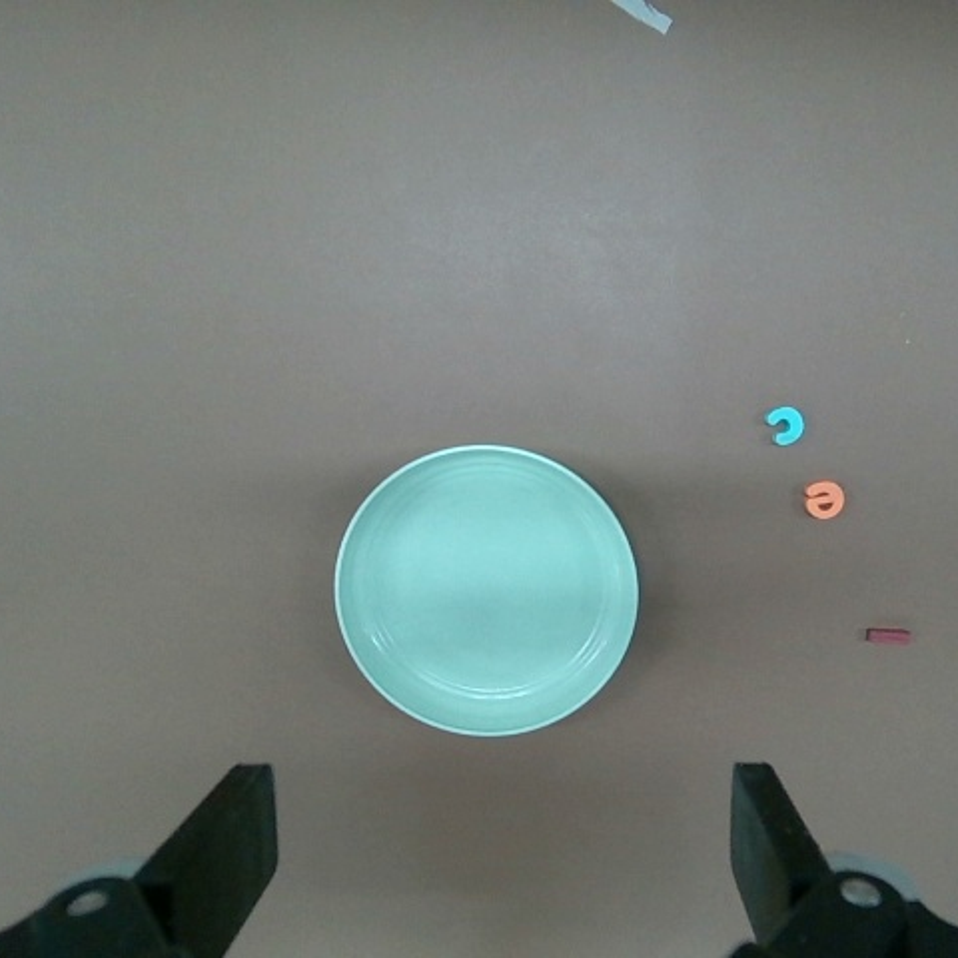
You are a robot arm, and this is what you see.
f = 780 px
**is the gripper right of the green plate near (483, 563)
Write 1 for yes and 0 for no.**
1

**how far is the green plate in front of gripper along the direction its pointing
I need it in meters. A rough figure will do.**
0.36

